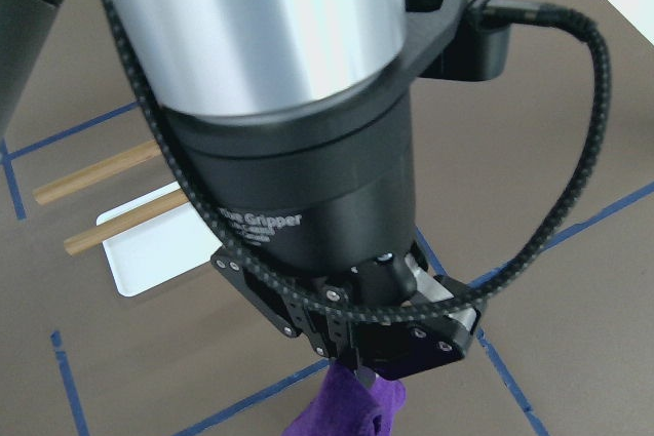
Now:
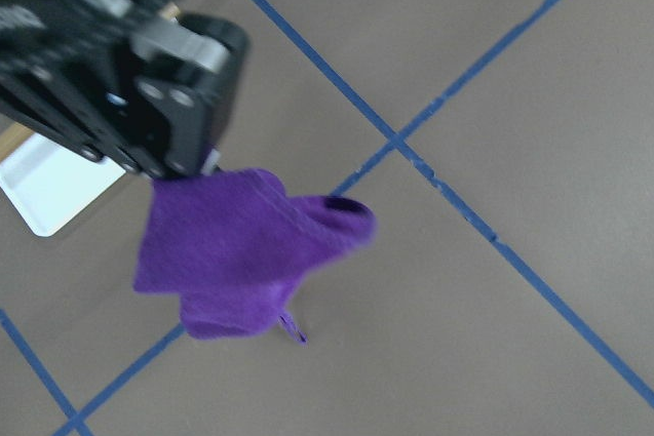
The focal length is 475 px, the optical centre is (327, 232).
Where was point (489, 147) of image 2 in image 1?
[536, 324]
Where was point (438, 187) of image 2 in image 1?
[485, 347]
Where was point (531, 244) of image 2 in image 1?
[561, 424]
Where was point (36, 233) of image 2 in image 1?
[119, 291]
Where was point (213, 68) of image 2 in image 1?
moved
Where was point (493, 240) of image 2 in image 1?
[526, 411]
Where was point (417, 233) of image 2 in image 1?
[458, 385]
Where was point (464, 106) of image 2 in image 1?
[520, 282]
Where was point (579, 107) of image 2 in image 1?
[621, 309]
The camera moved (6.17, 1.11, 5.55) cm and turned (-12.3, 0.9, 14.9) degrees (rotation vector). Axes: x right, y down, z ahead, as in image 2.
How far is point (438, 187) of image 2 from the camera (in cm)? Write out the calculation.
In image 1: (485, 347)
Lens distortion: small
With the camera's turn undone = (485, 347) rotated by (12.3, -0.9, -14.9) degrees = (485, 202)
Shift in x = 485 - 438 = 47 px
Pixels from centre = 485 - 327 = 158 px
Depth = (focal length * move right - pixels from centre * move ahead) / shift = (475 * 6.17 - 158 * 5.55) / 47 = (2930.75 - 876.9) / 47 = 2053.85 / 47 = 43.7 cm
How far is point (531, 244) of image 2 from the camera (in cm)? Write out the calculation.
In image 1: (561, 424)
Lens distortion: small
With the camera's turn undone = (561, 424) rotated by (12.3, -0.9, -14.9) degrees = (568, 253)
Shift in x = 568 - 531 = 37 px
Pixels from centre = 568 - 327 = 241 px
Depth = (focal length * move right - pixels from centre * move ahead) / shift = (475 * 6.17 - 241 * 5.55) / 37 = (2930.75 - 1337.55) / 37 = 1593.2 / 37 = 43.1 cm
